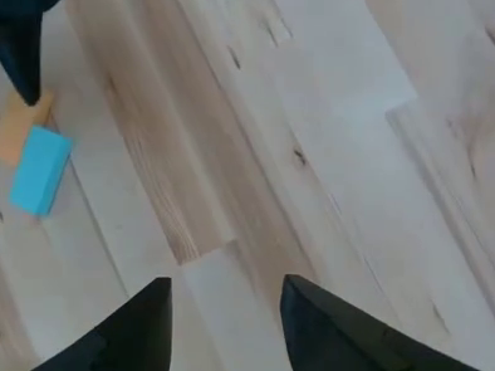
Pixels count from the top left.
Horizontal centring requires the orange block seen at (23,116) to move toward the right.
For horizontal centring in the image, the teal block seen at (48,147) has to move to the right.
